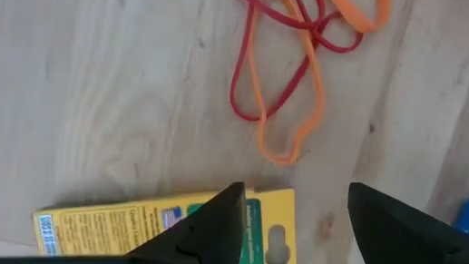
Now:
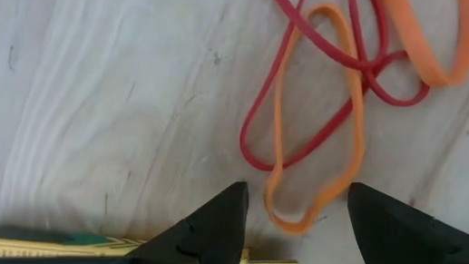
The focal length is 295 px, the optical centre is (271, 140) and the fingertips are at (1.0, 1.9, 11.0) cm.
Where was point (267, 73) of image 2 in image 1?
[240, 46]
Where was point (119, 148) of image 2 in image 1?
[140, 125]
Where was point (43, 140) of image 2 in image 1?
[81, 130]
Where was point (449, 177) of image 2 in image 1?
[395, 103]
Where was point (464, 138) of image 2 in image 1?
[398, 69]
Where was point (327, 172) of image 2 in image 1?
[301, 115]
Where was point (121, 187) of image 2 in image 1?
[146, 155]
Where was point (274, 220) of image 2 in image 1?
[269, 158]
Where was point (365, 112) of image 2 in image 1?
[319, 62]
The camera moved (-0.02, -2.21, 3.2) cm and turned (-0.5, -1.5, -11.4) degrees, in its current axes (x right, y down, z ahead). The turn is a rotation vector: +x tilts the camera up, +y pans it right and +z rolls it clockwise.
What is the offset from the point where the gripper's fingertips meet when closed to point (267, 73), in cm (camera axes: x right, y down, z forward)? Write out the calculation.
Same point in image 1: (240, 46)
Lens distortion: small
Corrected for the turn = (240, 46) rotated by (0.5, 1.5, 11.4) degrees = (267, 40)
Shift in y = 40 - 73 = -33 px
Pixels from centre = 40 - 140 = -100 px
Depth = (focal length × move down - pixels from centre × move ahead) / shift = (295 × (-2.21) - (-100) × 3.2) / (-33) = (-651.95 - (-320)) / (-33) = -331.95 / (-33) = 10.1 cm
Right of the camera = (x - centre x) × depth / focal length = (267 - 271) × 10.1 / 295 = -0.1 cm
Down from the camera = (y - centre y) × depth / focal length = (73 - 140) × 10.1 / 295 = -2.3 cm
Offset = (right, down, depth) - fingertips = (-0.1, -2.3, 10.1) - (1.0, 1.9, 11.0) = (-1.1, -4.2, -0.9) cm
If I closed now, would that point be between the fingertips? no
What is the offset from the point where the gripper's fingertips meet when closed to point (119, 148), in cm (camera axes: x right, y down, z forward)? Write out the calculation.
Same point in image 1: (140, 125)
Lens distortion: small
Corrected for the turn = (140, 125) rotated by (0.5, 1.5, 11.4) degrees = (155, 98)
Shift in y = 98 - 148 = -50 px
Pixels from centre = 98 - 140 = -42 px
Depth = (focal length × move down - pixels from centre × move ahead) / shift = (295 × (-2.21) - (-42) × 3.2) / (-50) = (-651.95 - (-134.4)) / (-50) = -517.55 / (-50) = 10.4 cm
Right of the camera = (x - centre x) × depth / focal length = (119 - 271) × 10.4 / 295 = -5.4 cm
Down from the camera = (y - centre y) × depth / focal length = (148 - 140) × 10.4 / 295 = 0.3 cm
Offset = (right, down, depth) - fingertips = (-5.4, 0.3, 10.4) - (1.0, 1.9, 11.0) = (-6.4, -1.6, -0.6) cm
If I closed now, would that point be between the fingertips? no
